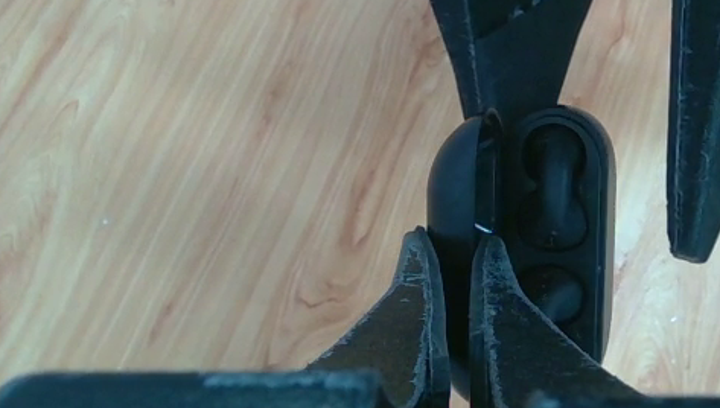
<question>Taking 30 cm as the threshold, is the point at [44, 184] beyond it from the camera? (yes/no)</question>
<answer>Yes</answer>
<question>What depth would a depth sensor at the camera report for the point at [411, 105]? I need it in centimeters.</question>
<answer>42.1 cm</answer>
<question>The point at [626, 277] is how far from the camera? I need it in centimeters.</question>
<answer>38.5 cm</answer>
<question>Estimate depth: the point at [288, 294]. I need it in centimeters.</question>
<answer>40.2 cm</answer>
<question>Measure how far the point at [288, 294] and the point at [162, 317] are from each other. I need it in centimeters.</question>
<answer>7.3 cm</answer>
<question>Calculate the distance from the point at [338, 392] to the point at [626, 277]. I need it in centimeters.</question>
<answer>38.7 cm</answer>
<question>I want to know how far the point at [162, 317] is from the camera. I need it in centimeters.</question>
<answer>40.6 cm</answer>
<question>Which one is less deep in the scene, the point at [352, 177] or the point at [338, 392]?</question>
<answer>The point at [338, 392]</answer>
